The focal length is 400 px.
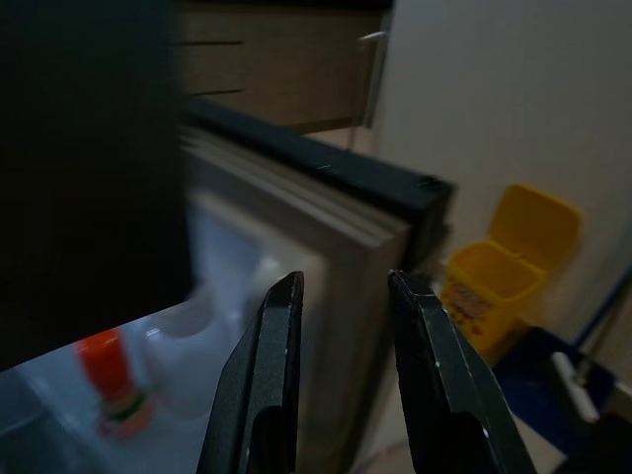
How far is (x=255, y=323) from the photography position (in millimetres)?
83

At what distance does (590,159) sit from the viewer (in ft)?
2.842

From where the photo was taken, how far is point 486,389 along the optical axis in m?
0.068

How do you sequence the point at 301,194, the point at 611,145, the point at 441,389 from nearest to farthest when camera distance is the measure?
the point at 441,389 → the point at 301,194 → the point at 611,145

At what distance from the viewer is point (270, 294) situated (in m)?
0.091

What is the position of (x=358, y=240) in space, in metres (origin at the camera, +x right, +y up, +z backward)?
(0.020, -0.001, -0.184)

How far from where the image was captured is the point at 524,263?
102.4 centimetres

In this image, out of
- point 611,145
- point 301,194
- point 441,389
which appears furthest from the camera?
point 611,145

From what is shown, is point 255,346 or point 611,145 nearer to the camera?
point 255,346

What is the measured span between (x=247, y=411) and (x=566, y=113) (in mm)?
1042

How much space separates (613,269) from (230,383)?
1.049 m

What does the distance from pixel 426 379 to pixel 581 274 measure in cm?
104.9

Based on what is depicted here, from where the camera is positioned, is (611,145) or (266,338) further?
(611,145)

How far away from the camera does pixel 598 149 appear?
0.852m

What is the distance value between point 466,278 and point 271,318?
3.205 feet

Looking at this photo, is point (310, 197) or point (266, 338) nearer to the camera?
point (266, 338)

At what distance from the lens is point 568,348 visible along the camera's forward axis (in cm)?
98.2

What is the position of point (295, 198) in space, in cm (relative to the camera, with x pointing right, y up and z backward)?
(-1.0, 2.1, -20.7)

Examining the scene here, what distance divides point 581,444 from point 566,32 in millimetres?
910

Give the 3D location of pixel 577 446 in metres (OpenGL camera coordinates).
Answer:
(0.582, -0.464, -0.877)

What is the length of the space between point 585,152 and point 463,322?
0.486 meters

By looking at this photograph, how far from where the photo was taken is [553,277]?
981mm

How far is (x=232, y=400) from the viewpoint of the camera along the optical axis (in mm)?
68
